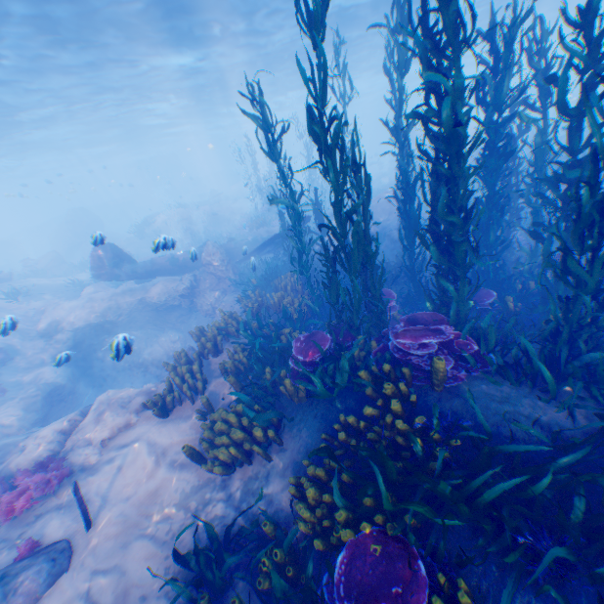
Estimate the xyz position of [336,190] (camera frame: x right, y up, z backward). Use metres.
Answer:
(0.62, 1.97, -5.52)

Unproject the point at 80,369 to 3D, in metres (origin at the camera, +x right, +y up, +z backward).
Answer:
(-12.09, -3.72, -17.17)

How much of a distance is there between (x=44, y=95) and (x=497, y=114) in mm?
27577

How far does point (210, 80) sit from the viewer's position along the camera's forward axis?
26.6 m

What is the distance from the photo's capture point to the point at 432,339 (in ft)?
17.3

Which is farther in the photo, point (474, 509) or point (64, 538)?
point (64, 538)

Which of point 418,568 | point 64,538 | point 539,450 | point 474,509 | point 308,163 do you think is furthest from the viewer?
point 308,163

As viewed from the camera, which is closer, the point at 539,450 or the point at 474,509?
the point at 474,509

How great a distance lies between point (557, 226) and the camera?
4495mm

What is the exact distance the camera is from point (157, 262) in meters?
16.6

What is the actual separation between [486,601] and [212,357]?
24.5 ft

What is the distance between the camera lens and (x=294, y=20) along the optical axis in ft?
62.7

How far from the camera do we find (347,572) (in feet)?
11.4

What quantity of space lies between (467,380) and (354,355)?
2094 mm

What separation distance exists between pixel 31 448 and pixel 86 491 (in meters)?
2.83

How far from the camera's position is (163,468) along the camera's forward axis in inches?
254

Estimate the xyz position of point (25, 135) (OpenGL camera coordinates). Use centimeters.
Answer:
(-2543, 1534, -2901)

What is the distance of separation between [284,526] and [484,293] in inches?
263

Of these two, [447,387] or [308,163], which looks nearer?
[447,387]

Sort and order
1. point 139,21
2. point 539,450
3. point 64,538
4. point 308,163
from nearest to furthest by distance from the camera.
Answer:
point 539,450 < point 64,538 < point 139,21 < point 308,163

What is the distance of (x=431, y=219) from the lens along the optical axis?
629 cm

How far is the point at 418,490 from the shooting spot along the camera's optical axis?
12.7 feet

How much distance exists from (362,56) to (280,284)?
100 feet
